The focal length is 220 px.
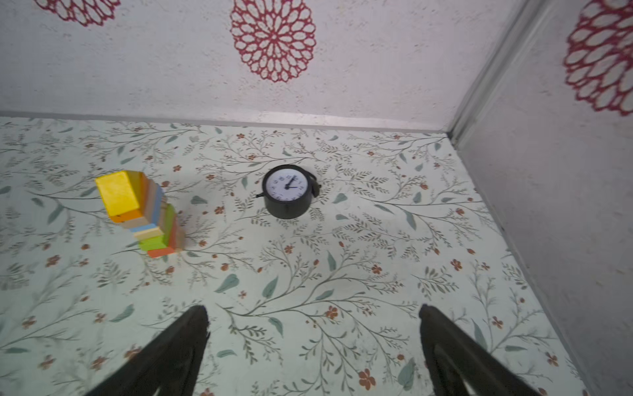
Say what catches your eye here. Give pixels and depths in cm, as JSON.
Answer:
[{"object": "yellow block", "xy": [118, 191], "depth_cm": 24.5}]

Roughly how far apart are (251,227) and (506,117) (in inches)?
21.20

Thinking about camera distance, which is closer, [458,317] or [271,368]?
[271,368]

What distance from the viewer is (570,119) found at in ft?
1.115

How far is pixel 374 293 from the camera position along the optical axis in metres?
0.316

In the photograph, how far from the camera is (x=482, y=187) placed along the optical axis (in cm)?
50.4

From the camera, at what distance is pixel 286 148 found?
490mm

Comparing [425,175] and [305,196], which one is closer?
[305,196]

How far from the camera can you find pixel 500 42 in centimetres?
43.3

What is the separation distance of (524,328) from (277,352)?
1.075 feet

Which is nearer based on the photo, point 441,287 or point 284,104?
point 441,287

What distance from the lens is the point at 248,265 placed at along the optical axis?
0.334 metres

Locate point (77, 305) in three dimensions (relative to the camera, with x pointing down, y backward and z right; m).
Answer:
(0.139, -0.292, -0.314)

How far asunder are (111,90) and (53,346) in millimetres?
504

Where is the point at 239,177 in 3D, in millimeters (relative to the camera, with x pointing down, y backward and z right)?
(-29, -436, -147)

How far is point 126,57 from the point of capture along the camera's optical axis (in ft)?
1.555

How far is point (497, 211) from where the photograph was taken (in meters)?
0.463

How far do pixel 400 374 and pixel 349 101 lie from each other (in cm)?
49.7
